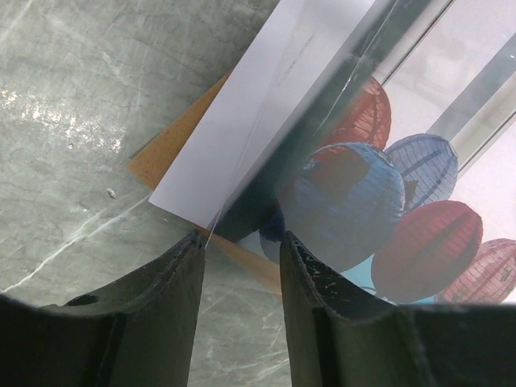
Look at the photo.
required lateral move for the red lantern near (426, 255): right
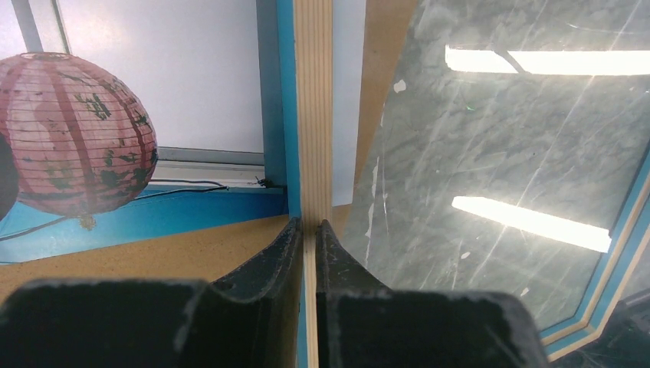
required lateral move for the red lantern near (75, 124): left
